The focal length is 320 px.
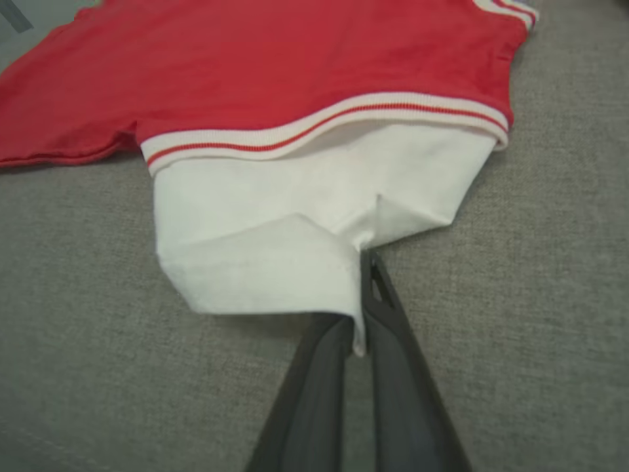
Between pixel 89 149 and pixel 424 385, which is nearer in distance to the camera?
pixel 424 385

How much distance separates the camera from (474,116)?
104 millimetres

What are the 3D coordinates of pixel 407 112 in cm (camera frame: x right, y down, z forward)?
(3.3, -4.3, 10.9)

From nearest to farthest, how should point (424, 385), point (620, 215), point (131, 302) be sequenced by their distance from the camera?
point (424, 385) → point (620, 215) → point (131, 302)

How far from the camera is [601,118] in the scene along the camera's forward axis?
0.109m

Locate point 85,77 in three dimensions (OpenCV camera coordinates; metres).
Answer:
(-0.152, -0.106, 0.223)

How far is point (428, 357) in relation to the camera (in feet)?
0.303

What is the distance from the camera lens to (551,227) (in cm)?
9.6

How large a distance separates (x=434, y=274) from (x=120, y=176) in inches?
6.00

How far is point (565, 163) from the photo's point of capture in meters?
0.104

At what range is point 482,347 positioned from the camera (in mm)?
89

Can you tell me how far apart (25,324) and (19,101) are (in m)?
0.182

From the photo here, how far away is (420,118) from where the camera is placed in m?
0.107

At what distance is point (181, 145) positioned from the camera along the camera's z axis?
0.447 ft

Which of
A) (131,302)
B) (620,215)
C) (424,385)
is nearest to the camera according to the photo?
(424,385)

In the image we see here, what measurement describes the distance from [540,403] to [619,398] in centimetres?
2.0

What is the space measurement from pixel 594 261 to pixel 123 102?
230 mm

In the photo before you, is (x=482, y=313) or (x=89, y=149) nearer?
(x=482, y=313)

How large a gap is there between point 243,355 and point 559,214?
114mm

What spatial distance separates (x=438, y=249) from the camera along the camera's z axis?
0.104 meters

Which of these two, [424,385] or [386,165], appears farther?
[386,165]

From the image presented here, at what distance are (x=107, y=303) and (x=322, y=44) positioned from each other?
0.155 m

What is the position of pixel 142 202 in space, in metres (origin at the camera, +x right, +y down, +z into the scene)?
(-0.077, -0.015, 0.152)
